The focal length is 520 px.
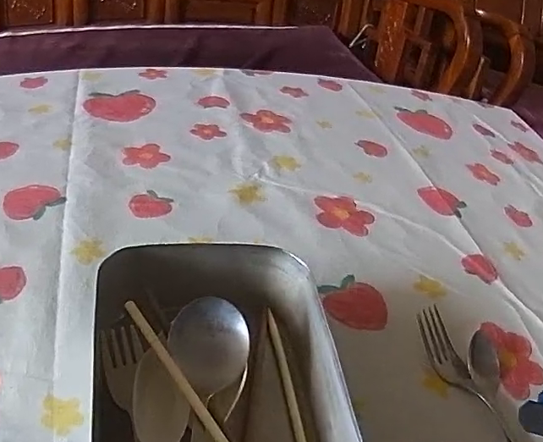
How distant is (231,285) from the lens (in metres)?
0.324

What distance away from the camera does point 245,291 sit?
1.074ft

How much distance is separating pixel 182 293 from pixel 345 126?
1.164 ft

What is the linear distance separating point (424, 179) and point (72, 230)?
0.358 meters

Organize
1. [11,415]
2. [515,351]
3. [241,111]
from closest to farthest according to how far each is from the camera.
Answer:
[11,415] → [515,351] → [241,111]

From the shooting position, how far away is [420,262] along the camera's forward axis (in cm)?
42.5

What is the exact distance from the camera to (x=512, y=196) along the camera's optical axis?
22.22 inches

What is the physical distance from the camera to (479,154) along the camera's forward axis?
63.5cm

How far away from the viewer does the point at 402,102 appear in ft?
2.331

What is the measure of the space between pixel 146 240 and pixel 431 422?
23.9 cm

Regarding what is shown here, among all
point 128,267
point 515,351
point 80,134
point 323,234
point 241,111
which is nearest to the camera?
point 128,267

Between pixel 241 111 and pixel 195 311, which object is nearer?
pixel 195 311

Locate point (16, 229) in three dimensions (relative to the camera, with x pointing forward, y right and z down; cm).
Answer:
(36.8, -19.5, 0.1)

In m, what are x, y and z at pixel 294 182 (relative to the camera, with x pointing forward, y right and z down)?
(0.481, 0.022, -0.036)

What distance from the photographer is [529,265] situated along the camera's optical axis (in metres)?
0.462

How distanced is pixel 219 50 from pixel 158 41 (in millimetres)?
134

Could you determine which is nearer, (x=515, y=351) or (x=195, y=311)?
(x=195, y=311)

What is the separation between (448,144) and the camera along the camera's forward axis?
2.074ft

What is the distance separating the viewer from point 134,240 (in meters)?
0.381

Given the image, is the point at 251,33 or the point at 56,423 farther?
the point at 251,33

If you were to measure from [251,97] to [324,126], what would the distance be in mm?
96

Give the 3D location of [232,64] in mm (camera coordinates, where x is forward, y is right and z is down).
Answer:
(997, -68, -310)

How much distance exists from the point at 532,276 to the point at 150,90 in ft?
1.507
